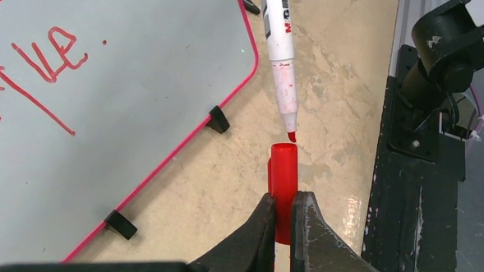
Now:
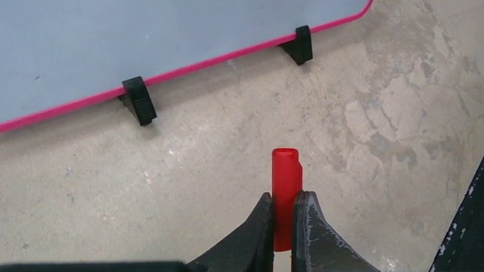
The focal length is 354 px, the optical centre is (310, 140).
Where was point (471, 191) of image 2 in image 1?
[375, 177]
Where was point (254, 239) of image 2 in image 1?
on the gripper
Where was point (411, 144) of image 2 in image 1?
[324, 160]
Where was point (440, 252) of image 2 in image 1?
[365, 232]
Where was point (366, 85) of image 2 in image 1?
[277, 127]
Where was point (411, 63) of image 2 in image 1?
[304, 91]
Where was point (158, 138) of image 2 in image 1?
[144, 242]
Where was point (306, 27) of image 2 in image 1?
[216, 107]
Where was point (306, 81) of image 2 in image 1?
[232, 144]
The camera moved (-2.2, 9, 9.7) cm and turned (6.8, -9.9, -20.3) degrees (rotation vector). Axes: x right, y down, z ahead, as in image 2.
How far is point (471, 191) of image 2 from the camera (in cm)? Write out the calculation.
Match in image 1: (375, 177)
Lens distortion: small
With the camera's turn undone = (375, 177) rotated by (-6.8, 9.9, 20.3) degrees = (416, 255)
Shift in y = 255 − 191 = 64 px
Pixels from centre = 255 − 140 = 115 px
Depth = (focal length × move down − pixels from centre × move ahead) / shift = (354 × 9 − 115 × 9.7) / 64 = (3186 − 1115.5) / 64 = 2070.5 / 64 = 32.4 cm
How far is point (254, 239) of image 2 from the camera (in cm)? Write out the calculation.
Match in image 1: it moves with the camera, so can't triangulate
Estimated depth ≈ 9.5 cm
